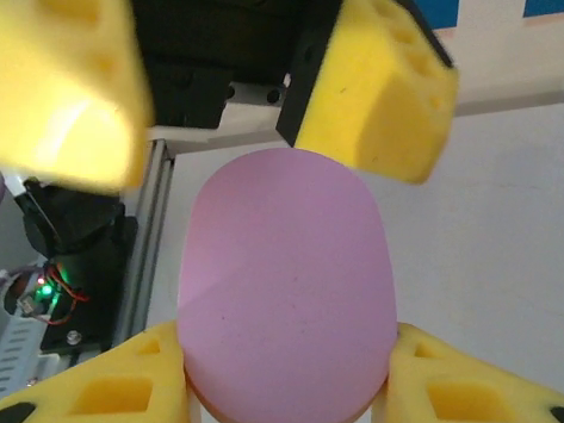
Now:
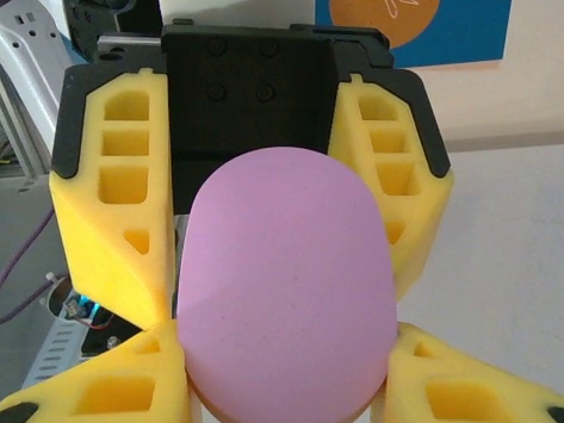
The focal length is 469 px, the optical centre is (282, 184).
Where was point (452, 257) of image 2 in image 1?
[416, 226]
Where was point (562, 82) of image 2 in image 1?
[515, 48]
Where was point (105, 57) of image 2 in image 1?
moved
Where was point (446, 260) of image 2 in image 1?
[410, 229]
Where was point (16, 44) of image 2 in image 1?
out of view
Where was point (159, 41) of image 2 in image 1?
moved
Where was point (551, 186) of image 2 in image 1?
[509, 151]
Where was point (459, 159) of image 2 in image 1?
hidden
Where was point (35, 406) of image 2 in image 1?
on the gripper
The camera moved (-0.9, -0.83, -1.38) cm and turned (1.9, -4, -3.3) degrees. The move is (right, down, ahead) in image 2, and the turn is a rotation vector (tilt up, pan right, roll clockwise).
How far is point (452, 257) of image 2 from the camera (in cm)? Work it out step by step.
Match in image 1: (416, 226)
Lens distortion: small
Corrected for the turn = (416, 226) rotated by (-1.9, 4, 3.3) degrees = (450, 252)
Shift in y = 252 - 257 = -5 px, too small to triangulate
Estimated depth: about 55.2 cm
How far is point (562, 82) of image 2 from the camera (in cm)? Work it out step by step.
Match in image 1: (515, 48)
Lens distortion: small
Corrected for the turn = (515, 48) rotated by (-1.9, 4, 3.3) degrees = (562, 75)
Shift in y = 75 - 82 = -7 px, too small to triangulate
Estimated depth: about 75.3 cm
